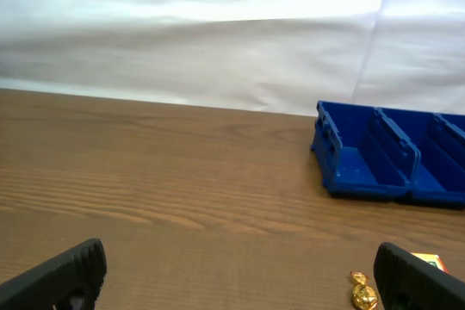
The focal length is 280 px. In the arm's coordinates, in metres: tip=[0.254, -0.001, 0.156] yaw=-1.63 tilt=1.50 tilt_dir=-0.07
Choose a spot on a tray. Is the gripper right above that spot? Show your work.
Tray: at (369, 184)
Where the gripper would land: below the image
Offset right in the image ≈ 0.170 m
Offset up in the image ≈ 0.229 m
Image right, in the arm's axes = (cos(yaw), sin(yaw)) = (cos(-1.63), sin(-1.63)) = (-0.059, -0.998)
Image up, in the arm's axes = (-sin(yaw), cos(yaw)) = (0.998, -0.059)
Move = offset right * image right + offset up * image up = 0.170 * (-0.059, -0.998) + 0.229 * (0.998, -0.059) = (0.219, -0.183) m
New position = tip + move = (0.254, -0.001) + (0.219, -0.183) = (0.473, -0.184) m
Length of the move = sqrt(0.219^2 + (-0.183)^2) = 0.285 m
Lined up (within 0.02 m)? 0.285 >= 0.02, so no
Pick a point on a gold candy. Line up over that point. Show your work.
Gold candy: at (362, 294)
Where the gripper would land: below the image
Offset right in the image ≈ 0.126 m
Offset up in the image ≈ 0.095 m
Image right, in the arm's axes = (cos(yaw), sin(yaw)) = (cos(-1.63), sin(-1.63)) = (-0.059, -0.998)
Image up, in the arm's axes = (-sin(yaw), cos(yaw)) = (0.998, -0.059)
Move = offset right * image right + offset up * image up = 0.126 * (-0.059, -0.998) + 0.095 * (0.998, -0.059) = (0.087, -0.131) m
New position = tip + move = (0.254, -0.001) + (0.087, -0.131) = (0.341, -0.132) m
Length of the move = sqrt(0.087^2 + (-0.131)^2) = 0.157 m
Lined up to begin with (within 0.02 m)? 0.157 >= 0.02, so no
